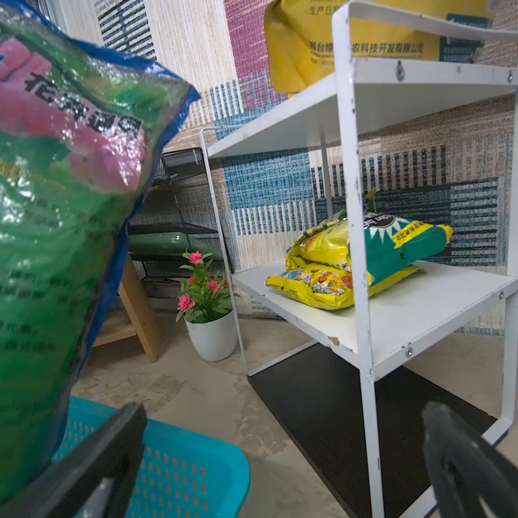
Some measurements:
Query: How far to the side of the end effector does the yellow fertilizer bag at (x=298, y=20) lie? Reply in plain English.
Result: The left/right displacement of the yellow fertilizer bag at (x=298, y=20) relative to the tool tip is 0.3 inches to the right.
Query: From what the wrist cam shows, up or down to be dead-on the yellow fertilizer bag at (x=298, y=20)? Reply in plain English.
Result: In the wrist camera frame, the gripper points at the yellow fertilizer bag at (x=298, y=20) by going up.
Query: How far is the yellow fertilizer bag at (x=298, y=20) in front of your fingers, counting only the gripper's forward direction? Reply in plain English.
Result: The axial distance from the jaws to the yellow fertilizer bag at (x=298, y=20) is 6.8 inches.
